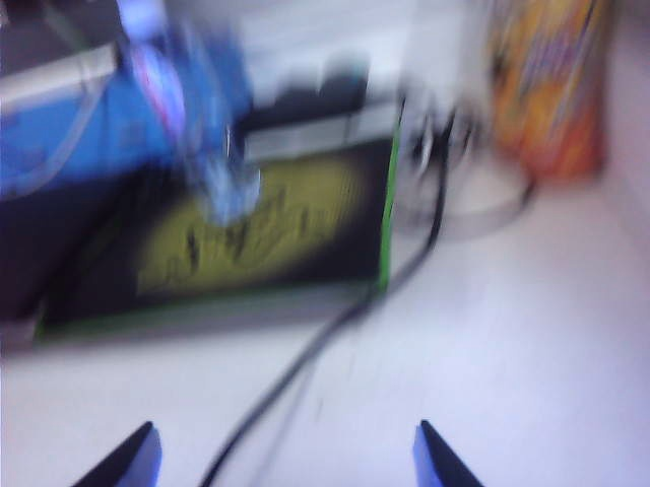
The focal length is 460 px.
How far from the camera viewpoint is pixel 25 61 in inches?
27.60

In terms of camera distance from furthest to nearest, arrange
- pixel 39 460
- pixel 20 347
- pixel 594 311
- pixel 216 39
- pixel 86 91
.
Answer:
pixel 216 39
pixel 86 91
pixel 20 347
pixel 39 460
pixel 594 311

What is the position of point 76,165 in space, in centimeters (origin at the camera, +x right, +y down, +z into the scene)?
(-32.4, -9.7, 59.2)

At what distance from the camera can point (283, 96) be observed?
54.8 centimetres

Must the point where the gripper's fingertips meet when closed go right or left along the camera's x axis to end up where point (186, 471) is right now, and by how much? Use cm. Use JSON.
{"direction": "left", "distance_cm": 8.0}

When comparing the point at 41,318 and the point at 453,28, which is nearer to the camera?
the point at 41,318

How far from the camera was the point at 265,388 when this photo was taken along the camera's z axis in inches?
12.56

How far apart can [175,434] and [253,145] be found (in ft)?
1.050

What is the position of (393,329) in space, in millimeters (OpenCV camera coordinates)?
(45, 62, 328)

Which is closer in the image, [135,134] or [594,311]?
[594,311]

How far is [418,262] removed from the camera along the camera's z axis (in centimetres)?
38.0

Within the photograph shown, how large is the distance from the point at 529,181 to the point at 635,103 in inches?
4.62

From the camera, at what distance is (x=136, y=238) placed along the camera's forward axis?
41.8cm

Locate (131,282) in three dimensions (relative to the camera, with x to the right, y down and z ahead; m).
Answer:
(-0.155, 0.032, 0.362)

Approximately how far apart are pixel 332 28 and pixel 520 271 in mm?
459

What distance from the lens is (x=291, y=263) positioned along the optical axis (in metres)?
0.318

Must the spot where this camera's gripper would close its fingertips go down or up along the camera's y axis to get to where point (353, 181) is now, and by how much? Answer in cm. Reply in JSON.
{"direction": "up", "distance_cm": 8.9}

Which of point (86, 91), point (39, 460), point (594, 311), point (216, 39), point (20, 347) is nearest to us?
point (594, 311)

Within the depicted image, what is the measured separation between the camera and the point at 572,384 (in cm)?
25.7

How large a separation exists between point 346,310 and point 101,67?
0.405 m

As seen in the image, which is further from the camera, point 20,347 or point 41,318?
point 20,347

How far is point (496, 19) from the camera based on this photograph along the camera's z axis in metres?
0.413

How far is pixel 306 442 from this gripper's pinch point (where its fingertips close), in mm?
198

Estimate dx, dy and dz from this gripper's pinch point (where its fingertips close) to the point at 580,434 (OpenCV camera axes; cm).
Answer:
(13.5, 6.0, 13.8)

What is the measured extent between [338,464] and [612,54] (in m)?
0.348

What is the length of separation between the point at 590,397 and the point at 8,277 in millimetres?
433

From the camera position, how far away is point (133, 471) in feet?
0.258
